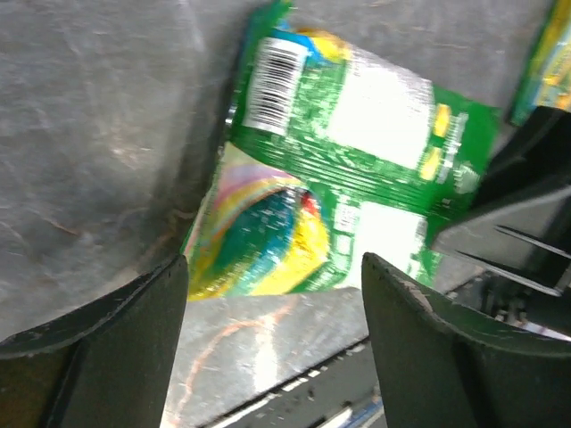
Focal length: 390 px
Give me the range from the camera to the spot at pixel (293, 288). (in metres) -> 0.177 m.
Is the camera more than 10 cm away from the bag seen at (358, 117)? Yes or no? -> yes
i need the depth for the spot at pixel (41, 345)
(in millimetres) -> The depth is 66 mm.
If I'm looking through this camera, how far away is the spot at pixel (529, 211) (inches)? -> About 8.6 in.
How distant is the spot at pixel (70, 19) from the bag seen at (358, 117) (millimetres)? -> Roughly 115 mm in a straight line.
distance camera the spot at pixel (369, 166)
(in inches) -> Close to 7.2 in.
